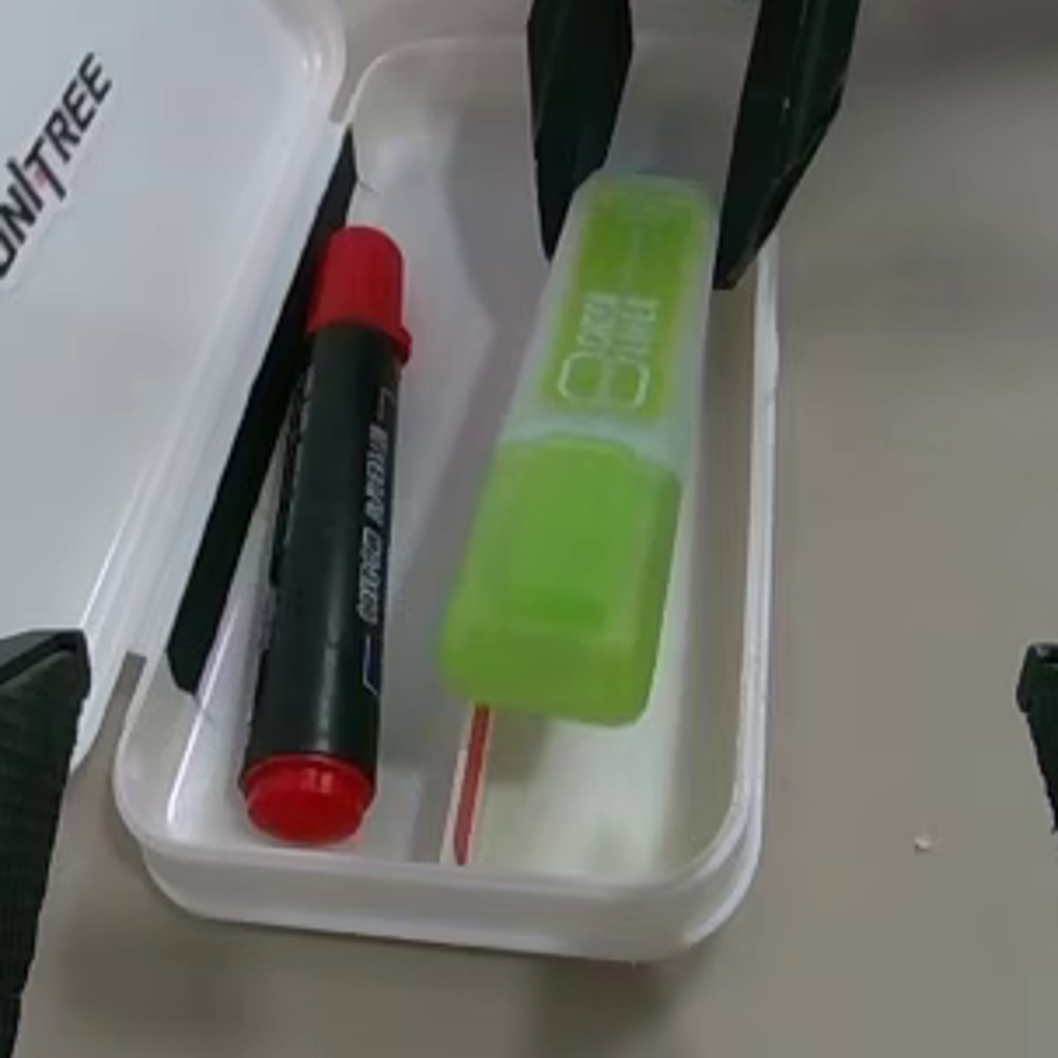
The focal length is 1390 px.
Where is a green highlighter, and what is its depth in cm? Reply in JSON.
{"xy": [563, 574], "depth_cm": 17.8}
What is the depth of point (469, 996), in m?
0.188
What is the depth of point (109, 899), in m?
0.203
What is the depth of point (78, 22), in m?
0.227
